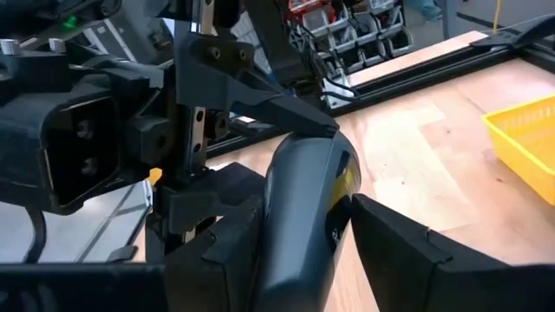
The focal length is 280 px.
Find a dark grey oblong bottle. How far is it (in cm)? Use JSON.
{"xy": [313, 176], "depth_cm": 10.7}
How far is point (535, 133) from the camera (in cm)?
32.0
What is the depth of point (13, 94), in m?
0.106
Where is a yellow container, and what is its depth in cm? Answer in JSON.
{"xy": [521, 125], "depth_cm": 31.8}
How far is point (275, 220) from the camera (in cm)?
9.7
